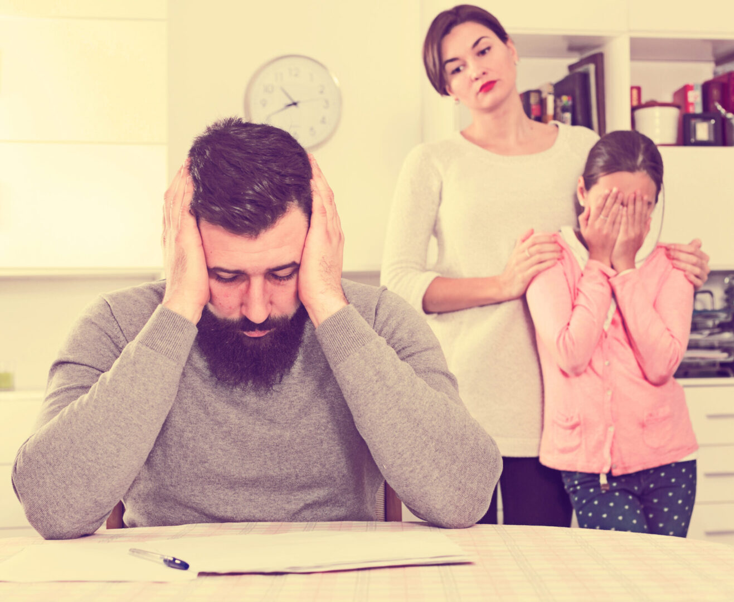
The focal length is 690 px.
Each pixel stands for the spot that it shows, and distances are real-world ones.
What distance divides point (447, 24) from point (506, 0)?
684 mm

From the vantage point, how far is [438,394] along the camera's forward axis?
99cm

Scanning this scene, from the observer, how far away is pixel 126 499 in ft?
3.65

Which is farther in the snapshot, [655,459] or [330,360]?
[655,459]

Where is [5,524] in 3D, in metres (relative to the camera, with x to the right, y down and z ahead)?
(-1.21, 0.74, 2.30)

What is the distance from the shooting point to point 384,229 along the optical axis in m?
2.84

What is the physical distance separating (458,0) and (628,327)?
130 centimetres

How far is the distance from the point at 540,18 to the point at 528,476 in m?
1.56

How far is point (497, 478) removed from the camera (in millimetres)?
986

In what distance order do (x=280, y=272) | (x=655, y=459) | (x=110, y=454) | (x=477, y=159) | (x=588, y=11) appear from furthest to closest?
(x=588, y=11) → (x=477, y=159) → (x=655, y=459) → (x=280, y=272) → (x=110, y=454)

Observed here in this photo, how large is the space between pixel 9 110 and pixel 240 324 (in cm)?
182

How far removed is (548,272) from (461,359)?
285 mm

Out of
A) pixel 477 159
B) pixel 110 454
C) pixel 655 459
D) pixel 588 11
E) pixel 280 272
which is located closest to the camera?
pixel 110 454

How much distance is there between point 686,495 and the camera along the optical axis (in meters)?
1.42

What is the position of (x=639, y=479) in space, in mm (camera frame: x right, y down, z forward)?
(563, 368, 1427)

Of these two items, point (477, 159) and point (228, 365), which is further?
point (477, 159)

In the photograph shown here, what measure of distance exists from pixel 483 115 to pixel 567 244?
16.5 inches

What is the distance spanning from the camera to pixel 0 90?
241 centimetres

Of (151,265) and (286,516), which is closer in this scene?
(286,516)

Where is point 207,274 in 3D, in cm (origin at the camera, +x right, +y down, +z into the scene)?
(-25, -4, 107)

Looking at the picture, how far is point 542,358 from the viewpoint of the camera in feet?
5.02

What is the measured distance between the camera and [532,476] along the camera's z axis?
152cm

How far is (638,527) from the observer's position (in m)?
1.33
